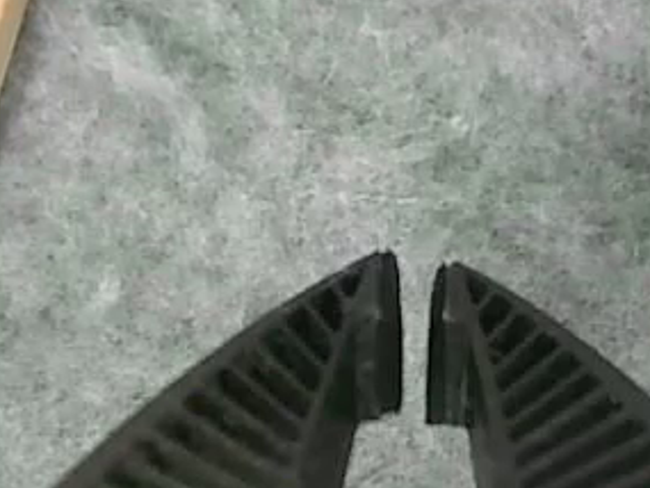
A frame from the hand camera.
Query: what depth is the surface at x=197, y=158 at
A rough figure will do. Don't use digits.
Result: six inches
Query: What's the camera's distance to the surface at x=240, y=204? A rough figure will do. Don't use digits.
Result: six inches
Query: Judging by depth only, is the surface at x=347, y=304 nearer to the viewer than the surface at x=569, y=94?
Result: yes
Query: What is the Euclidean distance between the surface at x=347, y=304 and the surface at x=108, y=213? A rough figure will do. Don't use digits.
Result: two inches
